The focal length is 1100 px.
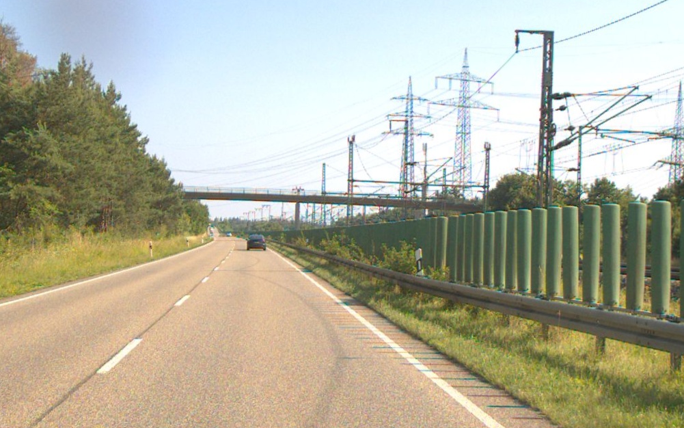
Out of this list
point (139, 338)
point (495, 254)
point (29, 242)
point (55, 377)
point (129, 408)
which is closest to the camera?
point (129, 408)

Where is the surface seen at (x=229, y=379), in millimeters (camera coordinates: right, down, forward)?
(-1190, 1682, 11665)

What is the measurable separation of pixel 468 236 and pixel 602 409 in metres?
10.8

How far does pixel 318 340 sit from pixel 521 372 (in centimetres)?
523

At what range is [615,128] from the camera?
48.8 metres

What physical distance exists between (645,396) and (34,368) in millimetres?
6679

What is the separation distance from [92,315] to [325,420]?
40.6ft

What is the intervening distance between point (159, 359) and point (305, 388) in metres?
2.96

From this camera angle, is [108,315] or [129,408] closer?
[129,408]

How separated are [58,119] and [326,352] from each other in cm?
5058

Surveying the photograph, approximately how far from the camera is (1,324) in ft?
60.4

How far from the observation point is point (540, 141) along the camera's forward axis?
49327 millimetres

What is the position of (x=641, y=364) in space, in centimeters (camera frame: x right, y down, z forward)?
(354, 169, 1321)

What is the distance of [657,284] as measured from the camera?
1242 centimetres

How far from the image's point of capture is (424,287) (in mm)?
22892

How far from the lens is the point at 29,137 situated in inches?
2407

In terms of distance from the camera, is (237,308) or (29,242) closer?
(237,308)

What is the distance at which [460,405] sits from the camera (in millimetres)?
10167

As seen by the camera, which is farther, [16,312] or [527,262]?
[16,312]

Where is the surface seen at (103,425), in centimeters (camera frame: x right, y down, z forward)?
(-193, 162, 879)

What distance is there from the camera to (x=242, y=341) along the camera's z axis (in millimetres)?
15850

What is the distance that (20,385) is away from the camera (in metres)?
11.0

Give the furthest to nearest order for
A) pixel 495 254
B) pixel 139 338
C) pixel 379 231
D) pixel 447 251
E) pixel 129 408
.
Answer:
pixel 379 231, pixel 447 251, pixel 495 254, pixel 139 338, pixel 129 408
